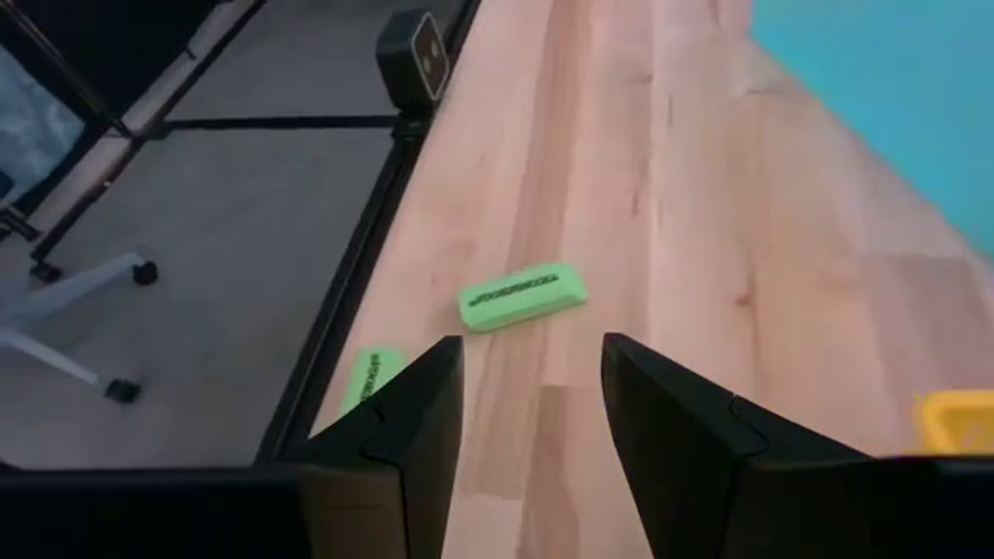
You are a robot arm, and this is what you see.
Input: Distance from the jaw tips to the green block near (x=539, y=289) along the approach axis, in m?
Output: 0.119 m.
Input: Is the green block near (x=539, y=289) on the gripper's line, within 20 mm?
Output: No.
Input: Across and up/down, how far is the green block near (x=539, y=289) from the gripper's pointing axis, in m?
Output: 0.010 m to the right, 0.032 m down.
